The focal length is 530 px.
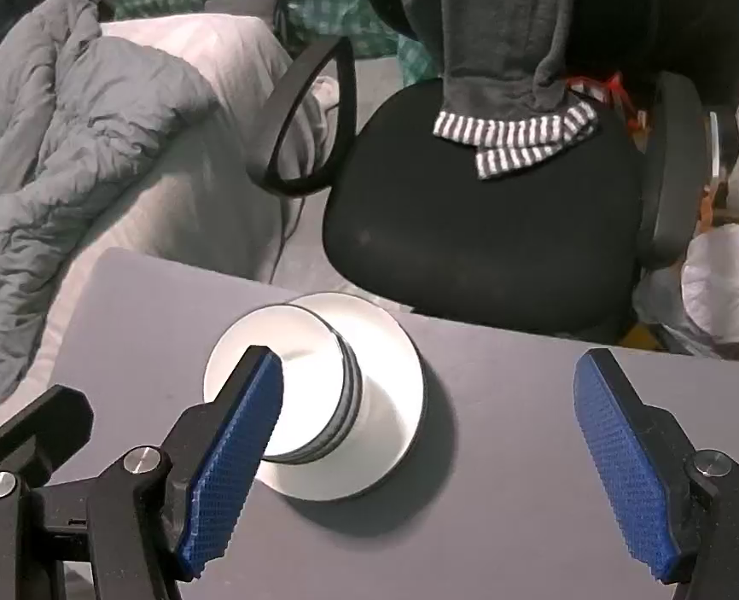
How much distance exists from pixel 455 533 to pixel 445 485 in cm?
4.0

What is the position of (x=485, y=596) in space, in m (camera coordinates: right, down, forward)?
(0.083, 0.235, 0.359)

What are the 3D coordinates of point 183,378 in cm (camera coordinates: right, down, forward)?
(-18.4, 8.1, 49.8)

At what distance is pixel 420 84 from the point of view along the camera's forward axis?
2.681 feet

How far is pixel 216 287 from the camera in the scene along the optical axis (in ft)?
1.72

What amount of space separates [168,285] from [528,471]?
400mm

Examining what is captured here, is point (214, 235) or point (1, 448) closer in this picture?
point (1, 448)

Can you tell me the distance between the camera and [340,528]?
409 millimetres

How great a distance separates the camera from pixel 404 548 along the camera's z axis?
0.39 meters

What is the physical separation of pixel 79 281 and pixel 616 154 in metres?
0.95

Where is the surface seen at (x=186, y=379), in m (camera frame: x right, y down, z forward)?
(-0.181, 0.081, 0.496)

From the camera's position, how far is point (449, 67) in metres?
0.76

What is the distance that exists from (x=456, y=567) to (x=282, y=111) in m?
0.58

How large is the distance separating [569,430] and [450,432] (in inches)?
3.72

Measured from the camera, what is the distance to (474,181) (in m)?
0.73

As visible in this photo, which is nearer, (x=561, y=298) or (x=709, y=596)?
(x=709, y=596)

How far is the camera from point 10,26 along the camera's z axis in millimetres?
1273

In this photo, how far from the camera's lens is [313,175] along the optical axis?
0.77m

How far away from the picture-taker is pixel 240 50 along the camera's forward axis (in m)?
1.06

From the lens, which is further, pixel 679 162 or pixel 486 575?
pixel 679 162

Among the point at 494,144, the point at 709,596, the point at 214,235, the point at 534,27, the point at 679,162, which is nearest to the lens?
the point at 709,596

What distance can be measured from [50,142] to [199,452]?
1.23 m

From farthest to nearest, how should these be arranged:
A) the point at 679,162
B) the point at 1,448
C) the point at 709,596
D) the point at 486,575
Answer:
1. the point at 679,162
2. the point at 486,575
3. the point at 1,448
4. the point at 709,596
